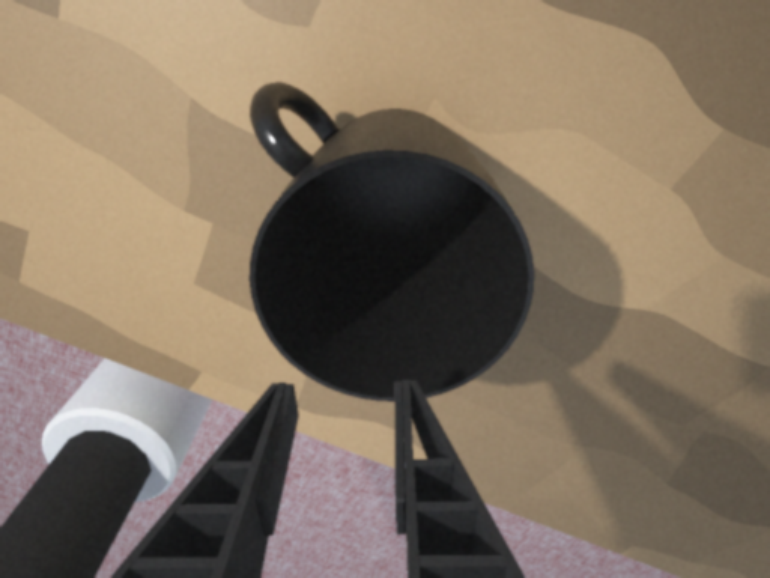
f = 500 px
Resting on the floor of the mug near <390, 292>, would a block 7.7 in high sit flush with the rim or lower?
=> No
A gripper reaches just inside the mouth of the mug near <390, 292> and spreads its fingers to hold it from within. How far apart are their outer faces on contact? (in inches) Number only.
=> 3.6
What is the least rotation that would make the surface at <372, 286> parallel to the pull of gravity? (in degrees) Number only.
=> 4
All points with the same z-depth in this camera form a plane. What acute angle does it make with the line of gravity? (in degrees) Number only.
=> 61
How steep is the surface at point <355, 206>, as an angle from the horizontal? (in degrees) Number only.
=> 0
